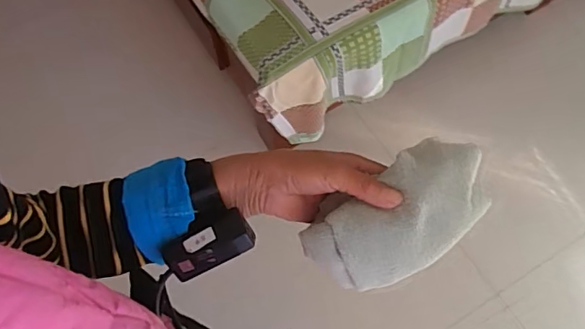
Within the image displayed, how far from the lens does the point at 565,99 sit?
1867 mm

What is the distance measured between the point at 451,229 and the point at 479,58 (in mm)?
1767

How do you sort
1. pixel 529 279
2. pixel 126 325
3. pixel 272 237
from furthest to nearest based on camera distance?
pixel 272 237 → pixel 529 279 → pixel 126 325

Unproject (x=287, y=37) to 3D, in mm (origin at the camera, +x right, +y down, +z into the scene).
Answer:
(-11, -287, 1169)

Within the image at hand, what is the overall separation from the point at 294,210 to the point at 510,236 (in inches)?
46.71

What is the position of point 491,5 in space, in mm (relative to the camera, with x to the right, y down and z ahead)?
(537, -430, 1401)

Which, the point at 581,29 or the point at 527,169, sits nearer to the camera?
the point at 527,169

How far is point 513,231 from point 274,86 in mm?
811

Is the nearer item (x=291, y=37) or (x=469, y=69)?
(x=291, y=37)

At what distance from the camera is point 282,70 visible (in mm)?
1145

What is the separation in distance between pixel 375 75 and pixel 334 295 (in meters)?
0.697

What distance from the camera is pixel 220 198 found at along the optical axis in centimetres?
43.1

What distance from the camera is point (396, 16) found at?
1206 millimetres

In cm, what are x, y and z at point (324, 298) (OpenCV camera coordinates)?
(9.9, 41.4, 160.5)

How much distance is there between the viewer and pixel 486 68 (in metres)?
2.008

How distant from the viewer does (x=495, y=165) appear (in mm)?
1551

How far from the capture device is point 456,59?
2078mm

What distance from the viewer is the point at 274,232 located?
1.674 m

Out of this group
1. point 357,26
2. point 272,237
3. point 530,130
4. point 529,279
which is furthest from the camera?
point 530,130

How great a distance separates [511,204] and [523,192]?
0.052 metres

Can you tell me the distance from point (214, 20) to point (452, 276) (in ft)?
3.141

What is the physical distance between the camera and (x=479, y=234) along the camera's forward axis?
1479 mm
